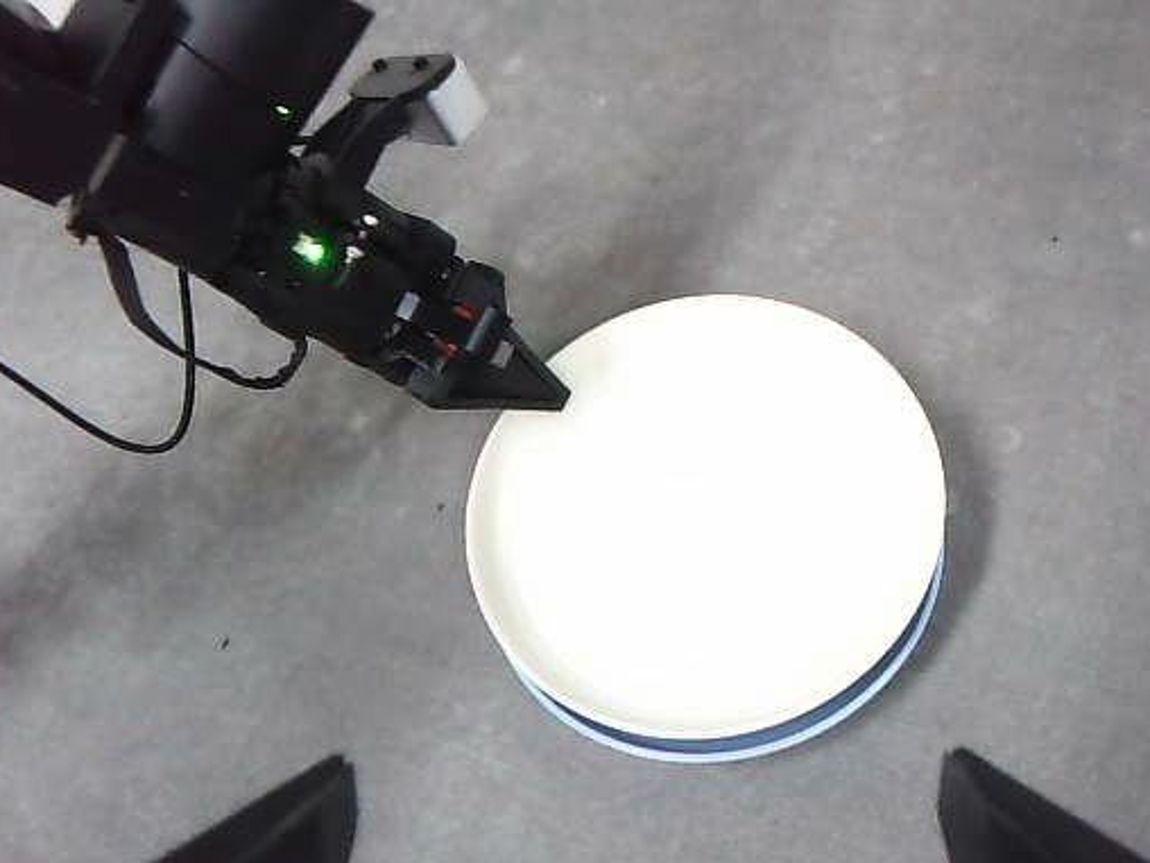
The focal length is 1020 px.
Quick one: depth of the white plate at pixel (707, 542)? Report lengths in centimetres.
Approx. 44.4 cm.
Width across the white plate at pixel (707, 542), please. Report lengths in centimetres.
Approx. 20.5 cm.
